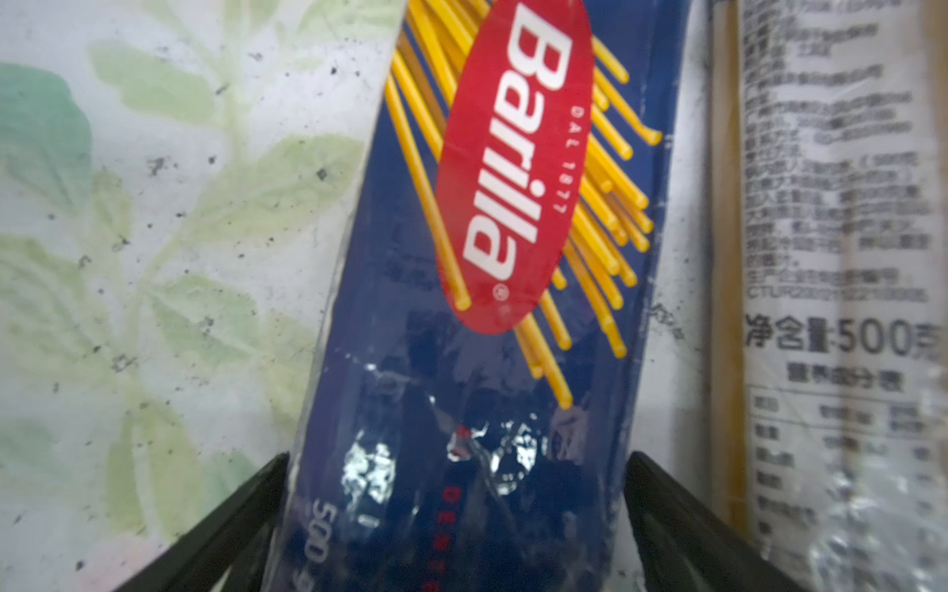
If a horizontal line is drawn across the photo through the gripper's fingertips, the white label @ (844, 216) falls above it.
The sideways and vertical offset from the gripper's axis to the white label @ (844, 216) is 3.6 inches to the right and 2.6 inches up.
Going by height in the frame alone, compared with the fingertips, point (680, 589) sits lower.
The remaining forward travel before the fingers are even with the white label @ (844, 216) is 0.6 inches.
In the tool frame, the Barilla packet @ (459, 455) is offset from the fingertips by 0.0 inches to the left, 1.0 inches up and 0.6 inches back.
